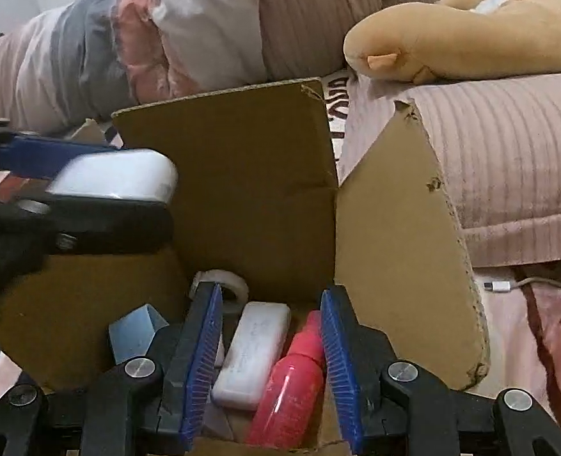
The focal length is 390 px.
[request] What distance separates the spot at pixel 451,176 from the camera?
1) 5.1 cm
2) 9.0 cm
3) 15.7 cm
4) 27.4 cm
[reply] 4) 27.4 cm
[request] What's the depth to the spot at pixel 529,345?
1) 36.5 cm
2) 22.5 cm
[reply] 2) 22.5 cm
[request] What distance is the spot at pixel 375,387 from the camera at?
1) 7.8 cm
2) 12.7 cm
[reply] 1) 7.8 cm
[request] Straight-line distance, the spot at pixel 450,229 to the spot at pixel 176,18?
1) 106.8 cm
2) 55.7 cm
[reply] 2) 55.7 cm
